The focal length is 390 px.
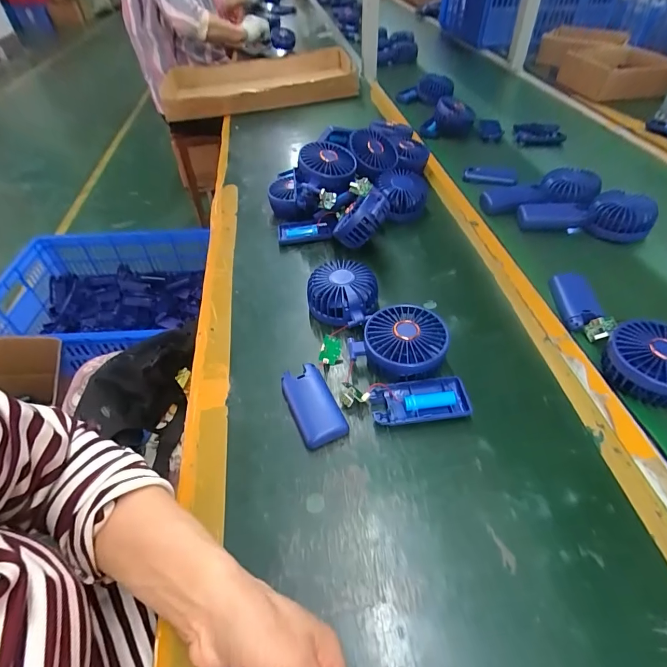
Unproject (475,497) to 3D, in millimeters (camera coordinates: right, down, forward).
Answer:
(122, 141, 336)

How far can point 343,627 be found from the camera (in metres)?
0.279

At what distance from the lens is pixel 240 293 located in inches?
21.29

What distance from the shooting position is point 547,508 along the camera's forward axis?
330mm

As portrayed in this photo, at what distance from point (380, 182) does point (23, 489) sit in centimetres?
58.3

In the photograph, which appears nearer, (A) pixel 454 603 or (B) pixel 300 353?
(A) pixel 454 603

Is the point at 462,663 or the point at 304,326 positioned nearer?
the point at 462,663

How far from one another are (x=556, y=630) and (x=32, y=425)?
398mm

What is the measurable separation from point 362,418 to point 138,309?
1071 millimetres

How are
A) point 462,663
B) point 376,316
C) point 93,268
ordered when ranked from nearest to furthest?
point 462,663, point 376,316, point 93,268

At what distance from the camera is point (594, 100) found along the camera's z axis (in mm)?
1063

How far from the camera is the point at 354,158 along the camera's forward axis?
61.7 cm

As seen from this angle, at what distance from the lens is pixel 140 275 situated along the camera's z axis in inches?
55.70

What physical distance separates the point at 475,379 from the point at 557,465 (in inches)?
4.38

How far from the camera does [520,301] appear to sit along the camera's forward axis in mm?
493

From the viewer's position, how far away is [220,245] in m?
0.643

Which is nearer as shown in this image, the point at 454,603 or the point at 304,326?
the point at 454,603

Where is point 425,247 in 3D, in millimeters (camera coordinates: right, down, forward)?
(137, -129, 584)

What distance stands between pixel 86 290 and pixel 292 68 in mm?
1047

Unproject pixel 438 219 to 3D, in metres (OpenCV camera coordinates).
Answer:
(0.168, -0.182, 0.626)

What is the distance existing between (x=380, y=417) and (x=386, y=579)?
133 millimetres

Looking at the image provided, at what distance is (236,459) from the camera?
380mm

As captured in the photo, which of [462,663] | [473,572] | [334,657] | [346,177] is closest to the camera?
[334,657]
